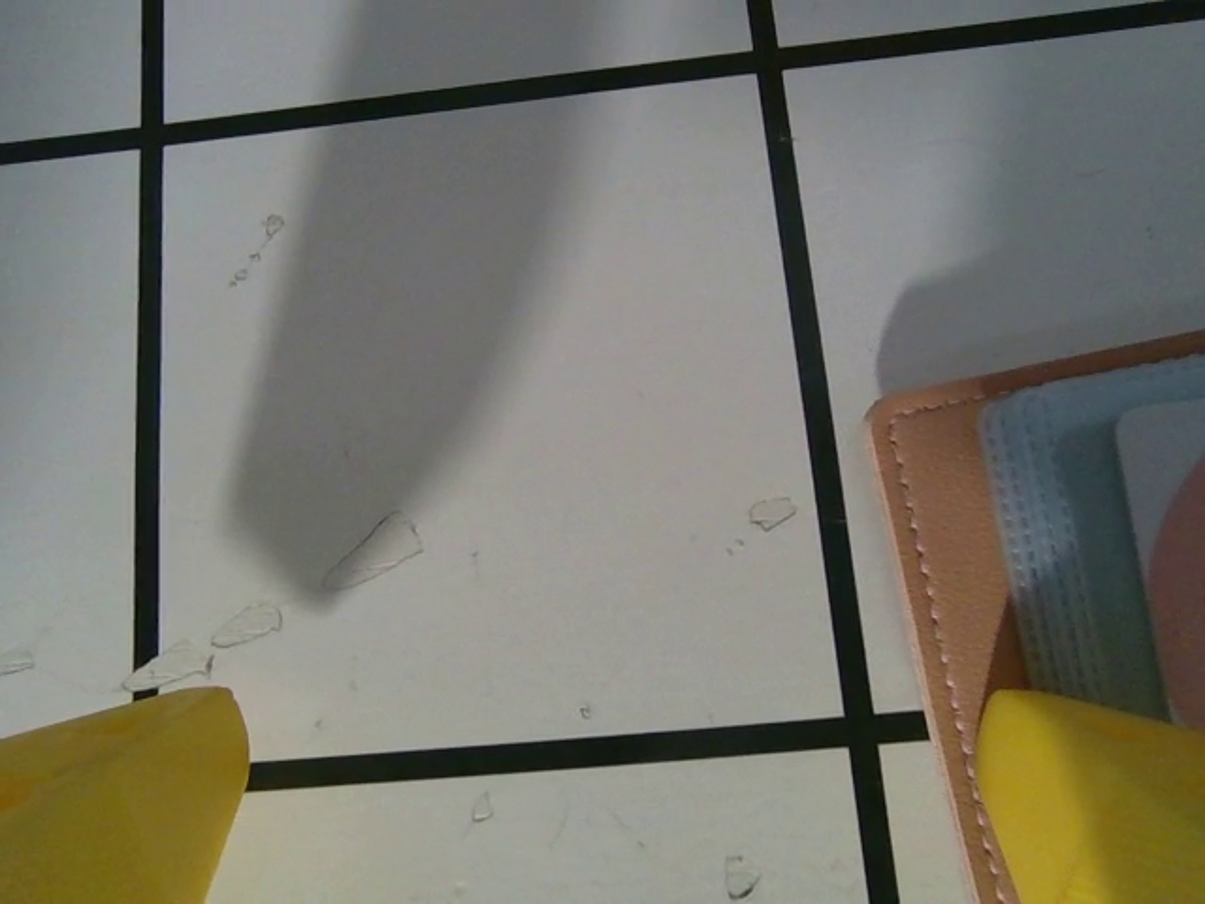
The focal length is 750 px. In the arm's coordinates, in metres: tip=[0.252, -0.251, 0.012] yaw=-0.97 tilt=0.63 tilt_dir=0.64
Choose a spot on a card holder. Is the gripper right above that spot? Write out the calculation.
Card holder: pixel (934, 484)
Spot straight below the gripper: (611, 716)
Gap right in the image ≈ 0.045 m
Gap up in the image ≈ 0.031 m
Image right, in the arm's axes = (cos(yaw), sin(yaw)) = (cos(-0.97), sin(-0.97)) = (0.565, -0.825)
Image up, in the arm's axes = (-sin(yaw), cos(yaw)) = (0.825, 0.565)
Move = gap right × image right + gap up × image up = 0.045 × (0.565, -0.825) + 0.031 × (0.825, 0.565) = (0.051, -0.020) m
Goal = tip + move = (0.252, -0.251) + (0.051, -0.020) = (0.303, -0.271) m
Length of the move = √(0.051² + (-0.020)²) = 0.055 m
Lined up (within 0.02 m)? 0.055 ≥ 0.02, so no
